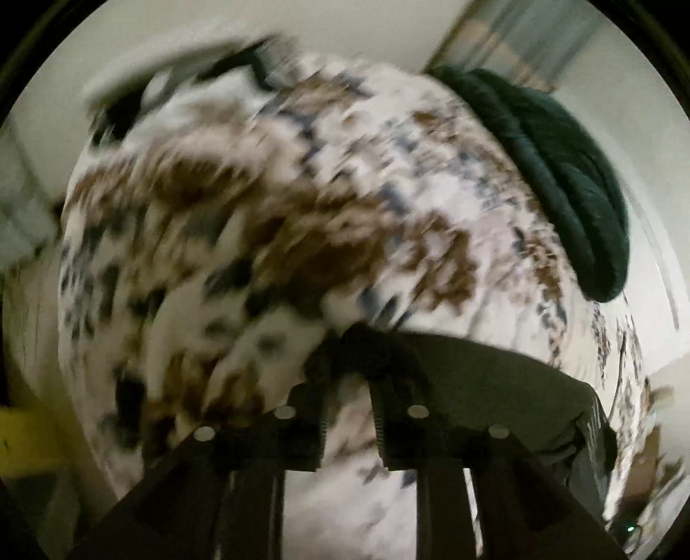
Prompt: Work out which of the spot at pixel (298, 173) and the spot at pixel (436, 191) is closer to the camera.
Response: the spot at pixel (298, 173)

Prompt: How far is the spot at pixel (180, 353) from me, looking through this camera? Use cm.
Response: 16.9 cm

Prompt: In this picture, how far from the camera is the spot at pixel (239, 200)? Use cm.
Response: 21.9 cm

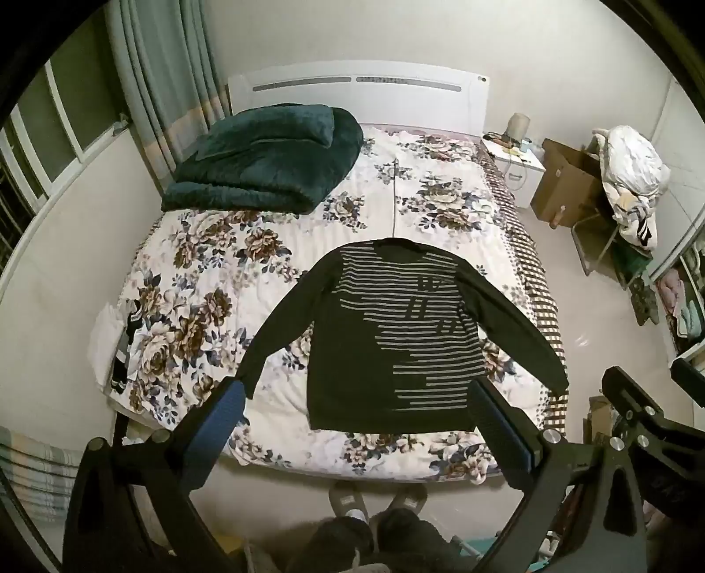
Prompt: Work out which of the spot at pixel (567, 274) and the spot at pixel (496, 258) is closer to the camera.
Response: the spot at pixel (496, 258)

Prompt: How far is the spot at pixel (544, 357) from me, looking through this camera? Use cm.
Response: 67.1 cm

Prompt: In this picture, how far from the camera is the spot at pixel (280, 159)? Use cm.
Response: 98.2 cm

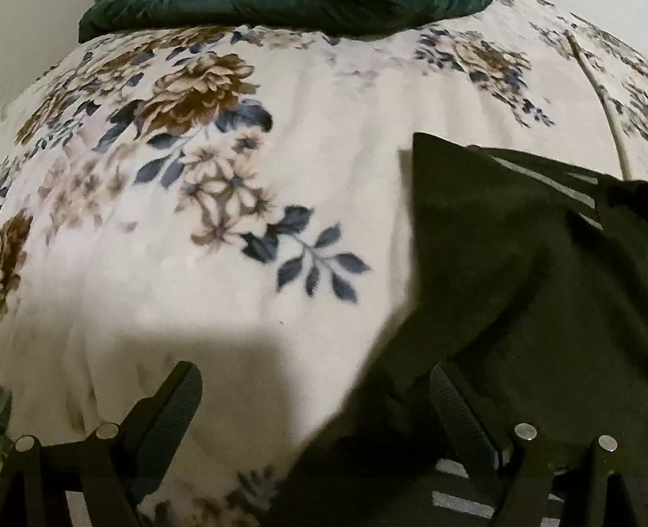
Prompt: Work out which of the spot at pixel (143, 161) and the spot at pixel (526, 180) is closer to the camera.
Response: the spot at pixel (526, 180)

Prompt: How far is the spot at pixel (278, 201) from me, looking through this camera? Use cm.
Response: 21.7 cm

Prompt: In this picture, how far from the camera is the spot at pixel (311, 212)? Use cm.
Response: 21.1 cm

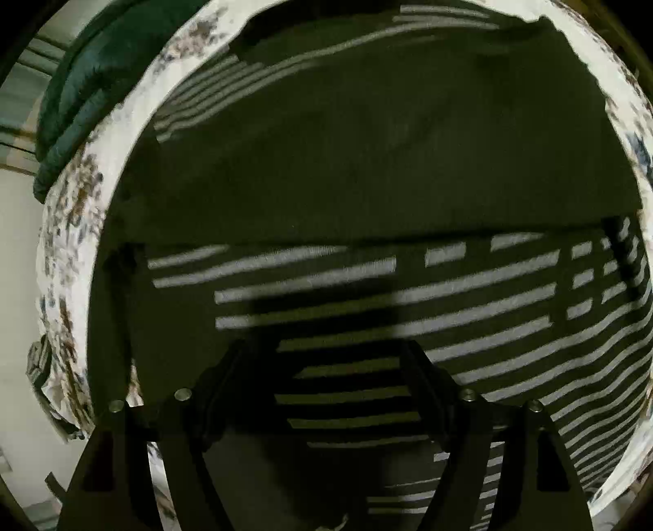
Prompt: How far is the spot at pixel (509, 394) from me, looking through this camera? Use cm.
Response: 8.2 cm

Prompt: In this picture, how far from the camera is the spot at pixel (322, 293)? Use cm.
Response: 10.8 cm

